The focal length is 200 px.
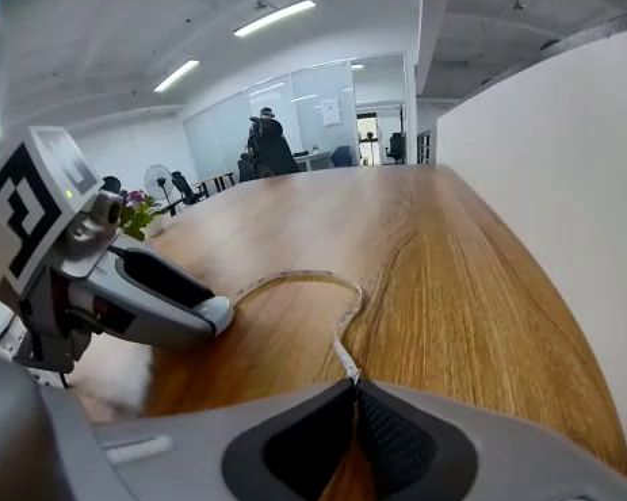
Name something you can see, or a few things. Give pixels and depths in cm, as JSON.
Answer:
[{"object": "tape", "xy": [299, 272], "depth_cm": 21.9}]

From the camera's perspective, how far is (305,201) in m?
0.48

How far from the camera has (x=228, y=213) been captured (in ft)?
1.78

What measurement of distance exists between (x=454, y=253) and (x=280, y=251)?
21.3 centimetres

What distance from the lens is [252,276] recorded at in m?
0.24

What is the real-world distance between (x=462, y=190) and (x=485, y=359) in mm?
426

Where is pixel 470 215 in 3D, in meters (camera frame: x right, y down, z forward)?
(0.241, -0.063, 0.264)

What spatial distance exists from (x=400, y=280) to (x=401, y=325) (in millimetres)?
52

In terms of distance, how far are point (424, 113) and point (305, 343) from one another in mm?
6558

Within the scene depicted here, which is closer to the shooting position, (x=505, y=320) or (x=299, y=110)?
(x=505, y=320)

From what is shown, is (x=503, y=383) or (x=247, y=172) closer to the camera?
(x=503, y=383)

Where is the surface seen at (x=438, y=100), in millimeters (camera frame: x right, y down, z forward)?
(3033, -4125, 4278)

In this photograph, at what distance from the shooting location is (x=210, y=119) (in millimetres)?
4433

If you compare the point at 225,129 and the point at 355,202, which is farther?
the point at 225,129

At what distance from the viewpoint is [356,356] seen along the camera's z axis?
0.12 metres

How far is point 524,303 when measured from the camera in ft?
0.36

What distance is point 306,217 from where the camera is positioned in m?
0.38

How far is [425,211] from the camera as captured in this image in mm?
303
